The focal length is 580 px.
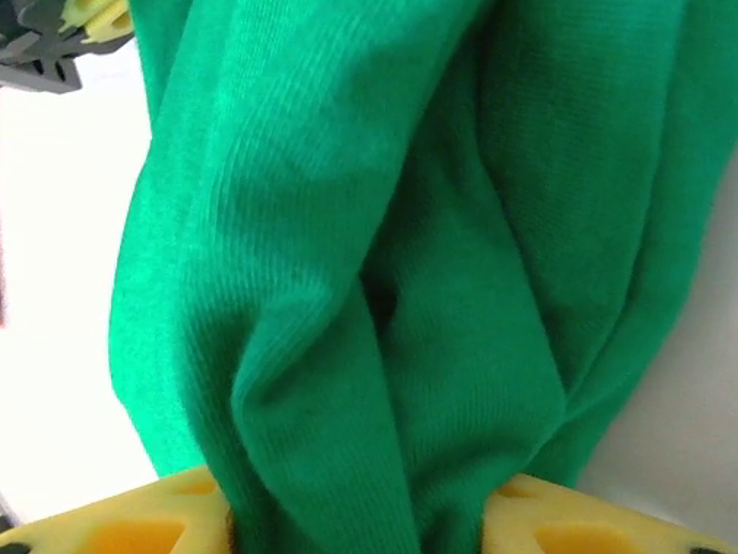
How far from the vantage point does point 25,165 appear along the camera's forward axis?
1.130 feet

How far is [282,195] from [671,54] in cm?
5.5

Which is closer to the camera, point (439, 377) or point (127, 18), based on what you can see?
point (439, 377)

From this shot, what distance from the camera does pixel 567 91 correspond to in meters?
0.076

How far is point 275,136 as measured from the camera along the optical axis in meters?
0.060

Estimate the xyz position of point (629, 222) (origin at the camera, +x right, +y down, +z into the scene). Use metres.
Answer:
(0.036, -0.007, 0.081)

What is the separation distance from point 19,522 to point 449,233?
0.507 m

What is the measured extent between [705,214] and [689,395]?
2.9 centimetres

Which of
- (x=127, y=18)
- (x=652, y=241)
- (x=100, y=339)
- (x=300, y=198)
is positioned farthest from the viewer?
(x=100, y=339)

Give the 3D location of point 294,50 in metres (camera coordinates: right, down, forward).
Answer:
(-0.008, -0.025, 0.062)

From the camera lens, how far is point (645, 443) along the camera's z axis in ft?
0.320

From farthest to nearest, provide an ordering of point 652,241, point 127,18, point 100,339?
point 100,339 → point 127,18 → point 652,241

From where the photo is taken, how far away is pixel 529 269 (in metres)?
0.083

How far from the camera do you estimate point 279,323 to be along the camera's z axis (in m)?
0.062

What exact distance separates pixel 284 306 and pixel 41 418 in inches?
14.88

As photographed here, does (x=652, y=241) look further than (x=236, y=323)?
Yes

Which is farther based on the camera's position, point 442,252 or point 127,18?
point 127,18

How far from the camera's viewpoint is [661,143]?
0.267 feet

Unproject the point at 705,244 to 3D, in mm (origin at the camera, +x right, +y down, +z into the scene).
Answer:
(51, -5, 89)

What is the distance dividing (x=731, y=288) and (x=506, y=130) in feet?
0.138

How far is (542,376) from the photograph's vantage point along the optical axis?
0.077 m

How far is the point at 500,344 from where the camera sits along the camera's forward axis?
0.075m

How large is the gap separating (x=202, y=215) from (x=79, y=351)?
27.7 cm
